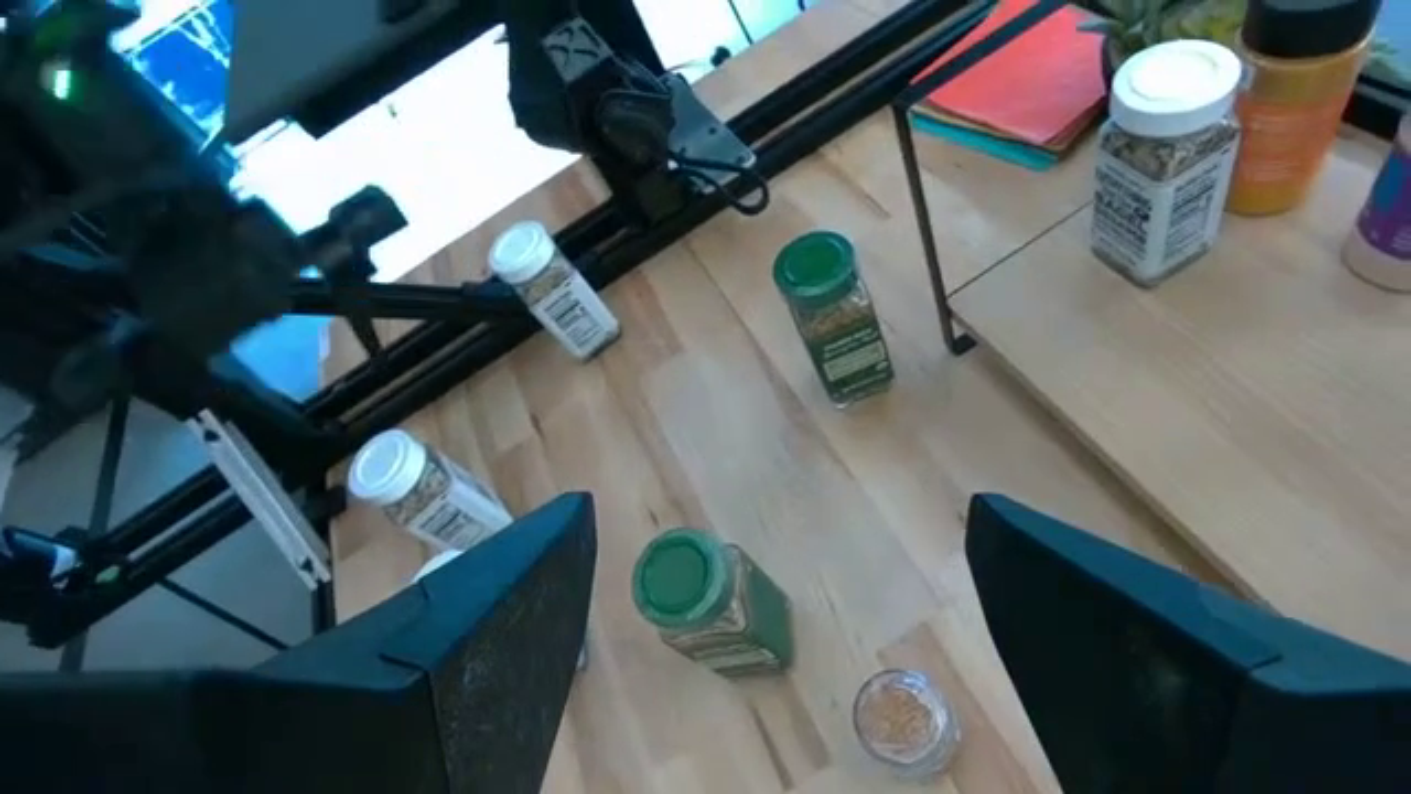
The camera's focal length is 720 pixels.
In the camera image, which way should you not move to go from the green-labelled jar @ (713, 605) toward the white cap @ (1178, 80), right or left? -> Left
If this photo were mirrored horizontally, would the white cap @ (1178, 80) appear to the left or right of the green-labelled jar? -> Left
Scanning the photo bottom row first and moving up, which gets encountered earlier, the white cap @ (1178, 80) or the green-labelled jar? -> The green-labelled jar
